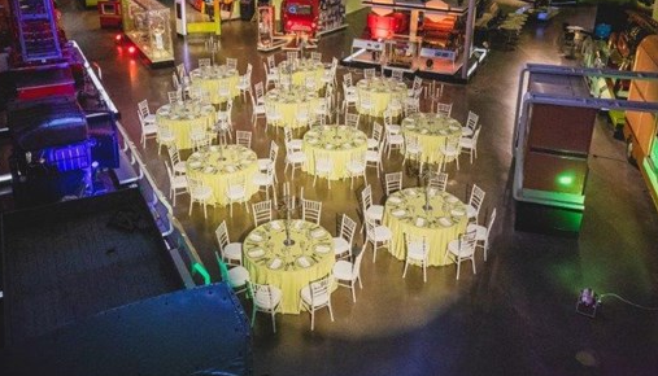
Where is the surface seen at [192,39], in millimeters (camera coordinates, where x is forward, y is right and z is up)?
(21853, -4876, 5329)

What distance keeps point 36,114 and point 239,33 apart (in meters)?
15.6

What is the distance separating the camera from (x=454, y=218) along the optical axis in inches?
364

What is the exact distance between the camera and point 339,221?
10.6m

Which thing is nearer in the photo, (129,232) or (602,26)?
(129,232)

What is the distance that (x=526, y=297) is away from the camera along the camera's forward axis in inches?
342

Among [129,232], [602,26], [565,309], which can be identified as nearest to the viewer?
[129,232]

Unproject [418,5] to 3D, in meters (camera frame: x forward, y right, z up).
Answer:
(18.90, 2.81, 5.71)

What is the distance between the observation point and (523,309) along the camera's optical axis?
8.44 m

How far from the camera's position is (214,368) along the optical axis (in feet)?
13.0

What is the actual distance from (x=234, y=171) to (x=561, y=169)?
547 cm

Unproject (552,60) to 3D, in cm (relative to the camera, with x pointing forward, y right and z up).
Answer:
(2072, 769, 440)

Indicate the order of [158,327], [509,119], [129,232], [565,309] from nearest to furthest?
[158,327] → [129,232] → [565,309] → [509,119]

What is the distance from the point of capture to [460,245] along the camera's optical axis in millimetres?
8953

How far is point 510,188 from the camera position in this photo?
11626mm

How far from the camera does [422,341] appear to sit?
25.7 ft

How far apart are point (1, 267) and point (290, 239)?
350 cm

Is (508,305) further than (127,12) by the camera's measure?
No

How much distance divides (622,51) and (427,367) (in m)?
11.9

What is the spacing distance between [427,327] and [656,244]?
4648 mm

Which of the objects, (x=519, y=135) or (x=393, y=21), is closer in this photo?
(x=519, y=135)

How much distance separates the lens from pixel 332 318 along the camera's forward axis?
27.0 feet

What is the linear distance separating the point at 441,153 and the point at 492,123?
3062mm
